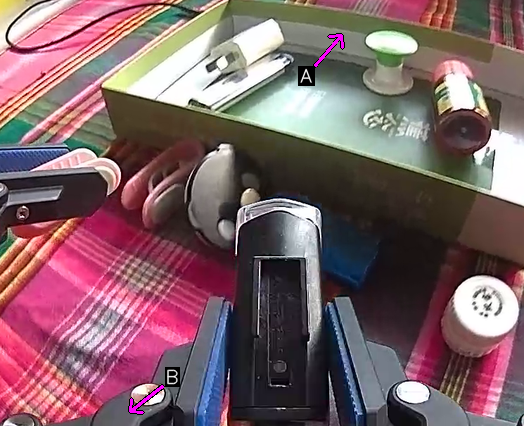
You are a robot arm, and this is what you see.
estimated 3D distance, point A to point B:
0.287 m
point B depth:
0.072 m
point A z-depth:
0.292 m
